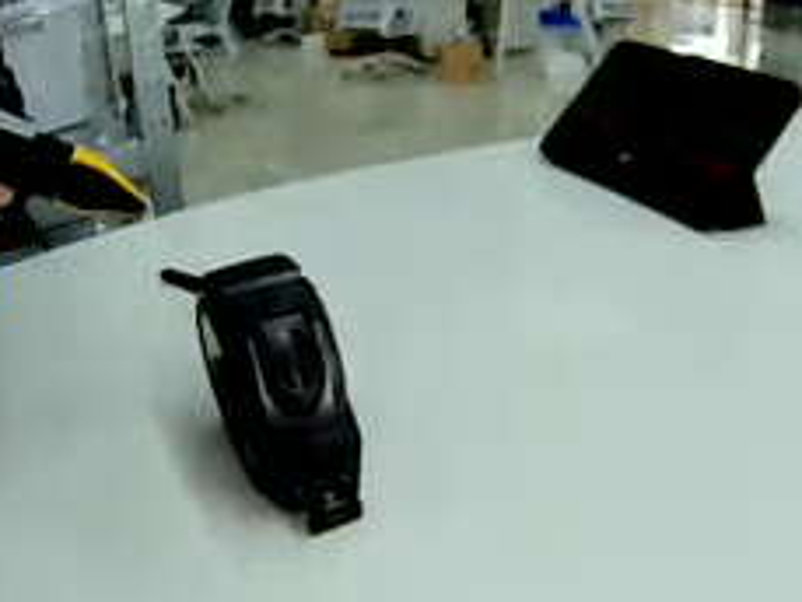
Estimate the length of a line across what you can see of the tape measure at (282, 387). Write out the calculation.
True size ≈ 10.9 cm
Endpoints: (234, 268), (340, 527)
Size in pixels = √((340 − 234)² + (527 − 268)²) = 280 px
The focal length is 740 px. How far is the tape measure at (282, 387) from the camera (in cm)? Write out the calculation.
Depth = focal length × true size ÷ size in pixels = 740 × 10.9 ÷ 280 = 28.8 cm
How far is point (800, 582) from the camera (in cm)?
24.6
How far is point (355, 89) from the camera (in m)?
3.935
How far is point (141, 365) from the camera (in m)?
0.389
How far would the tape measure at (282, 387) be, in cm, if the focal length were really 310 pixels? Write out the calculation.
Depth = focal length × true size ÷ size in pixels = 310 × 10.9 ÷ 280 = 12.1 cm
